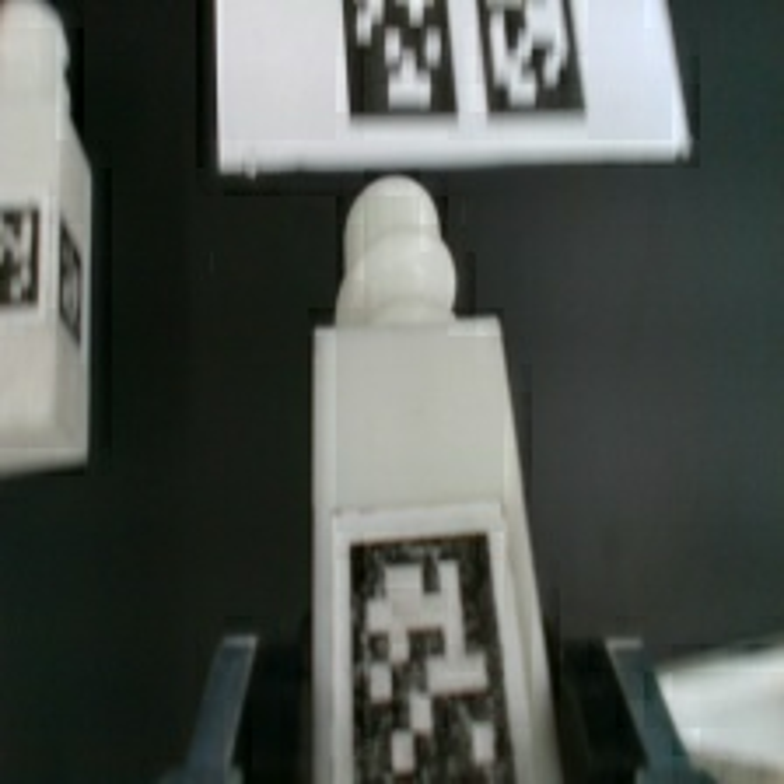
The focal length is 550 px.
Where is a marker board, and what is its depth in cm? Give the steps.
Position in the image: (439, 78)
Edges: (220, 87), (678, 76)
Size in pixels = sqrt((678 - 220)^2 + (87 - 76)^2) = 458 px
Actual size ≈ 20.6 cm
Depth = focal length * actual size / size in pixels = 550 * 20.6 / 458 = 24.7 cm
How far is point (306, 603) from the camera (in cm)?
19.5
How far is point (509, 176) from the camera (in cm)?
23.5
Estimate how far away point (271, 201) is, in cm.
21.4
